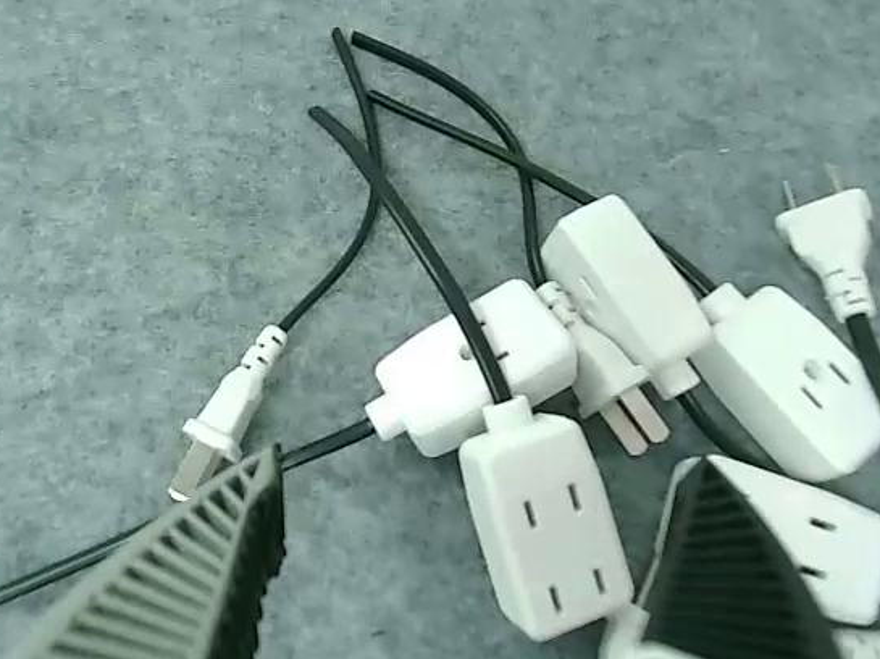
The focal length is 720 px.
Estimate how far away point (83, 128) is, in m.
0.222
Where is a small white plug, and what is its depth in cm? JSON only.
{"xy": [830, 235], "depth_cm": 19.1}
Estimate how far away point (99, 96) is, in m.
0.224
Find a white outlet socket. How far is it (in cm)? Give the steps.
Location: (546, 530)
Edge pixels: (514, 426), (576, 627)
Apparent span = √((576 − 514)² + (627 − 426)²) = 210 px
Real span ≈ 4.4 cm
Distance = focal length × real span ÷ apparent span = 720 × 4.4 ÷ 210 = 15.1 cm
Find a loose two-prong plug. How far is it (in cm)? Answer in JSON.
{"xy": [222, 420], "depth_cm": 18.0}
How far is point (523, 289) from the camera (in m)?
0.183
